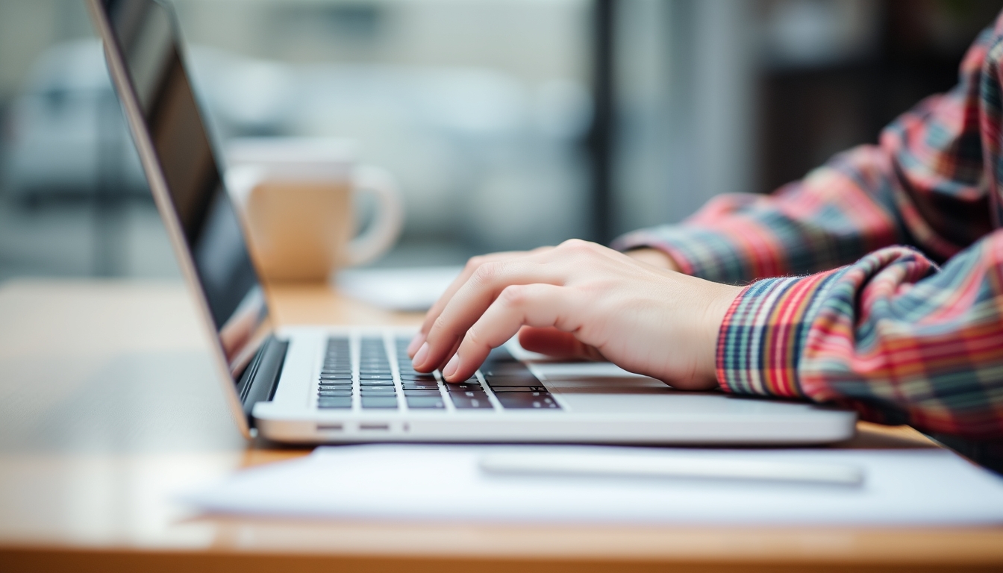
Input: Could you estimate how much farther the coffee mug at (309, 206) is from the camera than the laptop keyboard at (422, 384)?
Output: 35.7 centimeters.
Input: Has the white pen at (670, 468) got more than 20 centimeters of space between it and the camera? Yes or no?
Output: Yes.
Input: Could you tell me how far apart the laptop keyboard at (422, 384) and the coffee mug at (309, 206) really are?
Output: 38.4 centimeters.
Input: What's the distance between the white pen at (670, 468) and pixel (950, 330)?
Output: 13.6 centimeters.
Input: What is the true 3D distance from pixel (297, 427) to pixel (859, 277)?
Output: 24.2 centimeters.
